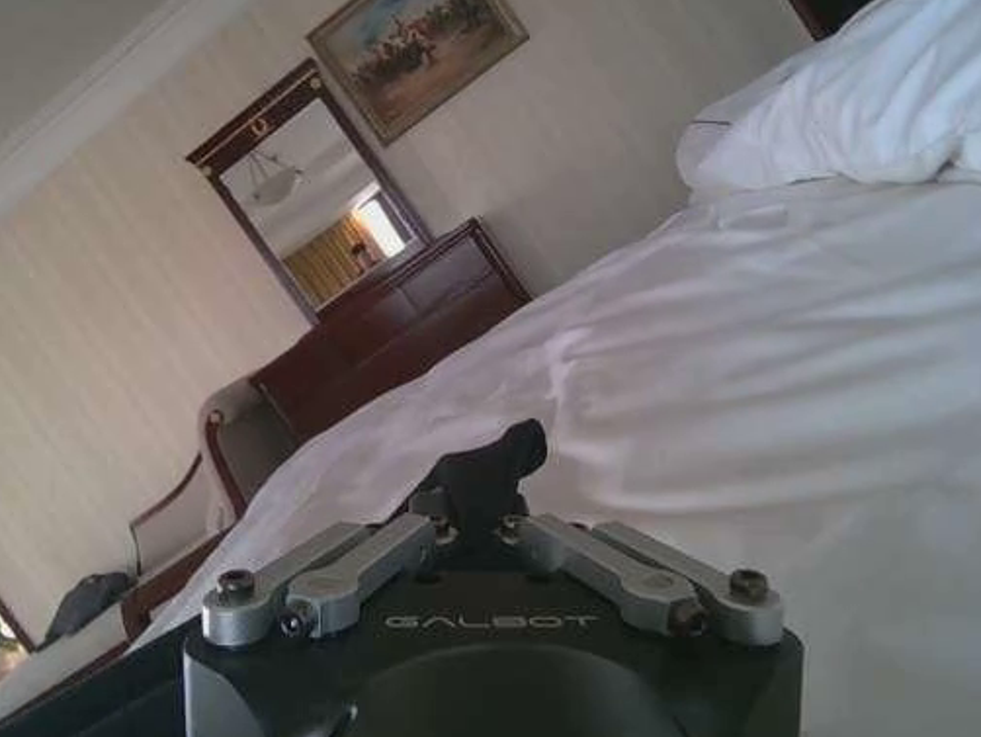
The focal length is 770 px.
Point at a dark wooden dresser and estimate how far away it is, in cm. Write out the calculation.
Location: (425, 305)
Endpoints: (273, 408), (500, 254)
Span in the image = √((500 − 273)² + (408 − 254)²) = 274 px
Real span ≈ 115.0 cm
Depth = focal length × real span / span in the image = 770 × 115.0 / 274 = 323.2 cm
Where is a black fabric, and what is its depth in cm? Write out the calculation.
Location: (94, 593)
Endpoints: (48, 629), (121, 573)
Span in the image = √((121 − 48)² + (629 − 573)²) = 92 px
Real span ≈ 43.4 cm
Depth = focal length × real span / span in the image = 770 × 43.4 / 92 = 363.2 cm
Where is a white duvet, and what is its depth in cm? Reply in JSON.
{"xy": [802, 384], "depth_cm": 41.0}
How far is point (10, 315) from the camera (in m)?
3.850
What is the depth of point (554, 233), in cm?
344.3
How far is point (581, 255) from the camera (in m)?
3.434
